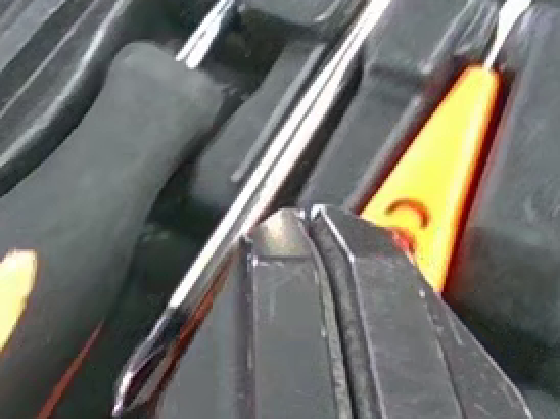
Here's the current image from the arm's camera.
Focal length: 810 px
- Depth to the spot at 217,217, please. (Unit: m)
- Estimated at 0.114 meters.
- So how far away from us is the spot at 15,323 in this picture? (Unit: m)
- The camera is 0.099 meters from the spot at 15,323.
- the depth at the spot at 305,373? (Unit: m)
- I'd estimate 0.088 meters.
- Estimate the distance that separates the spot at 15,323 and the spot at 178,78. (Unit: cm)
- It's about 4.4 centimeters.
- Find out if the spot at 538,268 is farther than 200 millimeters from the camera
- No
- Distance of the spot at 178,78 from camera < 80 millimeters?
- No
